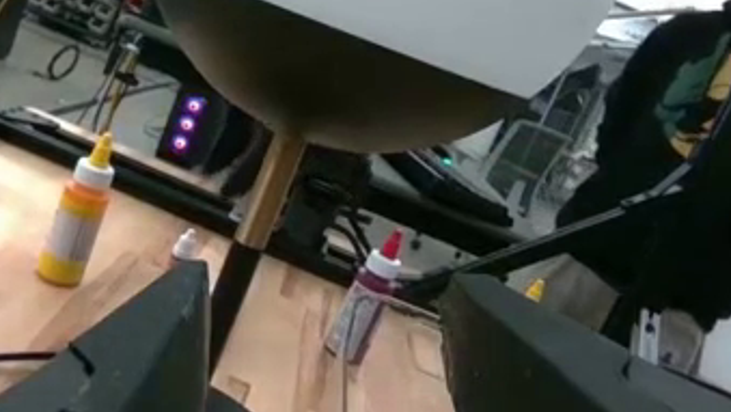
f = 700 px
the spot at (469,400) depth estimate = 3.9 inches
measured depth of the spot at (285,177) = 12.7 inches
distance from the spot at (469,400) to the spot at (274,380) = 19.3 inches
the spot at (229,283) or the spot at (274,380) farther away = the spot at (274,380)
